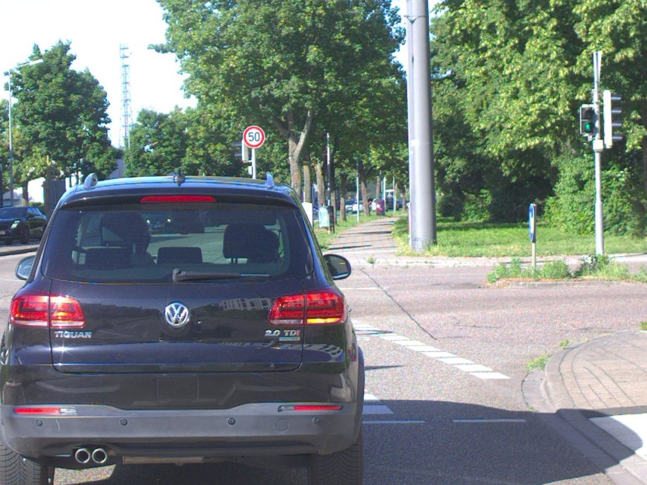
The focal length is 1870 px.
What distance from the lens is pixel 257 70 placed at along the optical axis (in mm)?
58300

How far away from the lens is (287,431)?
849 centimetres

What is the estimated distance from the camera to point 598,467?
10997 mm

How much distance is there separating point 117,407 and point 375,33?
50.5 m

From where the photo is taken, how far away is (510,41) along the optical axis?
141 ft

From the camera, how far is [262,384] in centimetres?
842

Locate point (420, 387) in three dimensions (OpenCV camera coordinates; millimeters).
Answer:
(789, 1171, 15271)

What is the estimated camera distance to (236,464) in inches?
339

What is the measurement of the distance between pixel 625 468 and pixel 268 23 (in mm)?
48870

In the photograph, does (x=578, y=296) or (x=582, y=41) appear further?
(x=582, y=41)

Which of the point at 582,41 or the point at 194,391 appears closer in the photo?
the point at 194,391

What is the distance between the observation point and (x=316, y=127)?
200 feet

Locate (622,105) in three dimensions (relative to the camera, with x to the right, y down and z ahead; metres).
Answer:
(6.09, -2.77, 38.37)

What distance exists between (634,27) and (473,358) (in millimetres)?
23005

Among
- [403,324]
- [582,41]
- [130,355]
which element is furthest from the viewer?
[582,41]

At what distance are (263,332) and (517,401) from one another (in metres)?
6.06

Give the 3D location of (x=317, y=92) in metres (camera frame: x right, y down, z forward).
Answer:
(-0.19, -4.72, 59.53)

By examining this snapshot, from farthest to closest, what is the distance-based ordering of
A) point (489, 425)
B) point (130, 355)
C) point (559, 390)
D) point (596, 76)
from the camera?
1. point (596, 76)
2. point (559, 390)
3. point (489, 425)
4. point (130, 355)

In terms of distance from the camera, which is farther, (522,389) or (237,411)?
(522,389)

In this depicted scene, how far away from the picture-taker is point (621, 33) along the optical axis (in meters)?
39.6

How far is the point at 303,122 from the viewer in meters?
61.1

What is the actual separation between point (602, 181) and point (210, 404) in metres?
46.4

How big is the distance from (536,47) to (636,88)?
3.23 m
